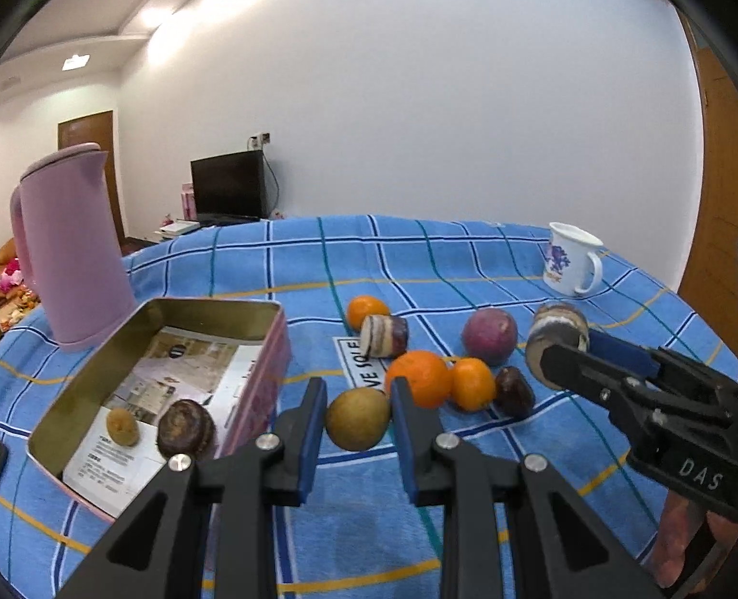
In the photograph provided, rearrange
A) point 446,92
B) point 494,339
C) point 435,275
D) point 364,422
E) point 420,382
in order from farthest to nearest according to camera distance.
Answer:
point 446,92
point 435,275
point 494,339
point 420,382
point 364,422

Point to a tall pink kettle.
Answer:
[74, 248]

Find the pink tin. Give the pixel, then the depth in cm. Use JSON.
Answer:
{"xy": [274, 368], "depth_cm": 19.8}

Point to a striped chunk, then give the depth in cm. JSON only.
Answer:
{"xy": [385, 335], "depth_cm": 23.4}

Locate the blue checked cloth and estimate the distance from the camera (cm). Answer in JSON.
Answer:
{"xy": [463, 252], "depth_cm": 43.6}

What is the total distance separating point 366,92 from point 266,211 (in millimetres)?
930

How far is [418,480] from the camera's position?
66 mm

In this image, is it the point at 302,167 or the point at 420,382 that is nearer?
the point at 420,382

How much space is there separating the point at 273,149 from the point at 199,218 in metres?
0.845

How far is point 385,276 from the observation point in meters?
0.392

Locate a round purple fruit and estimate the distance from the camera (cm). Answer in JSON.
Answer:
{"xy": [490, 335], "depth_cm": 22.2}

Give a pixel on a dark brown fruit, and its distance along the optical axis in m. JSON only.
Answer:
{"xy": [186, 428], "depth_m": 0.135}

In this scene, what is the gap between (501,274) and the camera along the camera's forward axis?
433 mm

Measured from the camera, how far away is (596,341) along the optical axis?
0.440ft

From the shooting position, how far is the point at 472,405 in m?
0.186

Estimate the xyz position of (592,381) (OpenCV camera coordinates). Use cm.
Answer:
(9.2, 3.2, 9.1)

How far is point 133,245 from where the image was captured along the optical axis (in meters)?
2.836

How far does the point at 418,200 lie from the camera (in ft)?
4.554

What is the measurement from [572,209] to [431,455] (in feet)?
4.667

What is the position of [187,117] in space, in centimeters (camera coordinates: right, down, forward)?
(-150.4, -156.4, 176.5)

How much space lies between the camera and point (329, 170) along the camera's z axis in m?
1.510

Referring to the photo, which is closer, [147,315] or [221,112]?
[147,315]

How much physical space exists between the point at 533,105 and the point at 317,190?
4.073 ft
